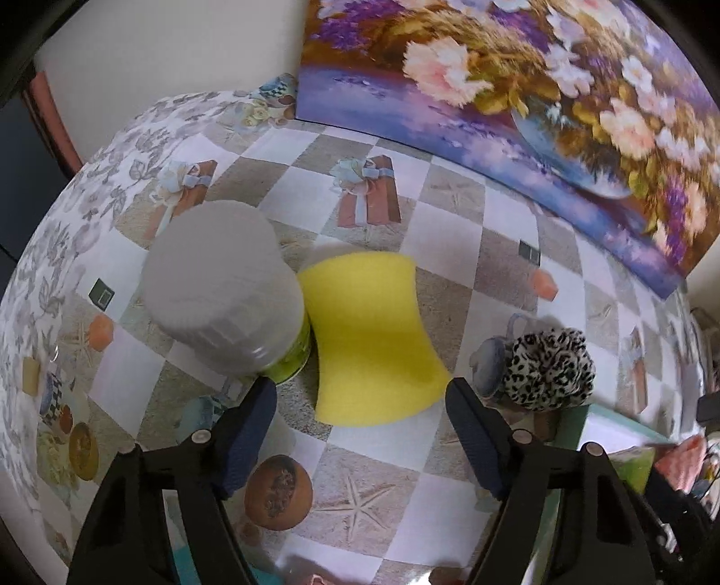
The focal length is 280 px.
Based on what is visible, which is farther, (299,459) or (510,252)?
(510,252)

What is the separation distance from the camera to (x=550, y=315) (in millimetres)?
190

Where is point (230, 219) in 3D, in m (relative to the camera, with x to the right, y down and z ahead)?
(-0.042, -0.030, 0.081)

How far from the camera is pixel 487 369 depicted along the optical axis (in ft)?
0.563

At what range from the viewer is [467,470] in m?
0.146

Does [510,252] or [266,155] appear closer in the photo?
[510,252]

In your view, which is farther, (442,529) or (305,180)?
(305,180)

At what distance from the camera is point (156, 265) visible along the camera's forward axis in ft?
0.238

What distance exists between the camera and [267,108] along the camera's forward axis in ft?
0.864

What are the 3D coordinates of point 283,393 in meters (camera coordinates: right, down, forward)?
(-0.046, 0.051, 0.158)

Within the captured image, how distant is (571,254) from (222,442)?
317 millimetres

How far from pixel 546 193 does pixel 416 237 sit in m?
0.176

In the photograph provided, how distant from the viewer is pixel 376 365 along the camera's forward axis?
149 mm

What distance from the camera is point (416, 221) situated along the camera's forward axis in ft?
0.702

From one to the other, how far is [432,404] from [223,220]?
14.3 cm

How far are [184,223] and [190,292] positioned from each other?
0.096 feet

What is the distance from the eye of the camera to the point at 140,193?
179 mm
